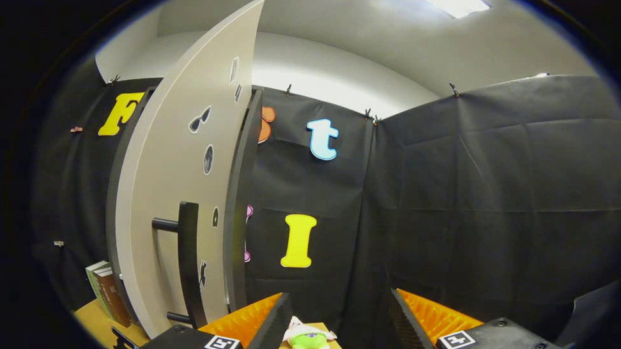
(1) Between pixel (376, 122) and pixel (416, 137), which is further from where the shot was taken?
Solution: Pixel (376, 122).
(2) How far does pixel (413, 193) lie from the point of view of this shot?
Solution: About 88.0cm.
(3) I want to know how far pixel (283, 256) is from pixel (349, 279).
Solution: About 49.8cm.
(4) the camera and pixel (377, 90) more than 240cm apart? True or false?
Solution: False.
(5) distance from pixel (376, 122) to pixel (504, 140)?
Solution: About 94.6cm.
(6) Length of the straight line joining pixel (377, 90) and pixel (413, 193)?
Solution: About 123.0cm.
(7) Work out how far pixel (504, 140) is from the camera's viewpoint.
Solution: About 48.7cm.
